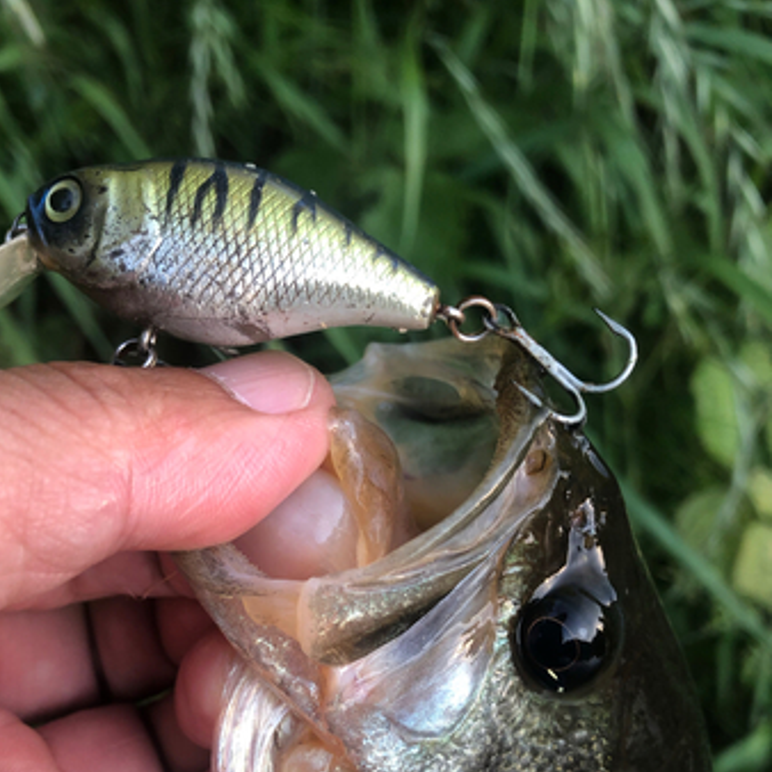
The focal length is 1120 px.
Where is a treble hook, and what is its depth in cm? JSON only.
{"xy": [542, 352], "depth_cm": 13.7}
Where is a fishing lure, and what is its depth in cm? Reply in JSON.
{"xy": [227, 261], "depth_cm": 12.3}
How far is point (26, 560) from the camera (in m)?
0.14
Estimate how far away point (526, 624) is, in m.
0.14
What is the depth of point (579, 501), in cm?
13.8
